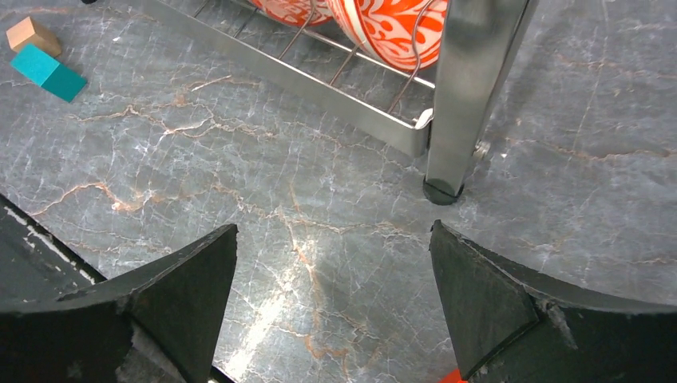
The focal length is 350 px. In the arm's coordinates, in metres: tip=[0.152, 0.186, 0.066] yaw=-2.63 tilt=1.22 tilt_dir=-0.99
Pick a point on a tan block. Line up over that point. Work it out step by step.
Tan block: at (29, 32)
Spot straight below the gripper: (355, 252)
Offset right in the picture ≈ -0.276 m
Offset up in the picture ≈ 0.195 m
Picture right, in the arm's axes = (cos(yaw), sin(yaw)) = (cos(-2.63), sin(-2.63)) = (-0.872, -0.490)
Picture up, in the arm's axes = (-sin(yaw), cos(yaw)) = (0.490, -0.872)
Move = offset right * picture right + offset up * picture up = -0.276 * (-0.872, -0.490) + 0.195 * (0.490, -0.872) = (0.336, -0.035) m
Goal = tip + move = (0.152, 0.186) + (0.336, -0.035) = (0.488, 0.151) m
Length of the move = sqrt(0.336^2 + (-0.035)^2) = 0.338 m
Lined up to begin with (within 0.02 m)? 0.338 >= 0.02, so no
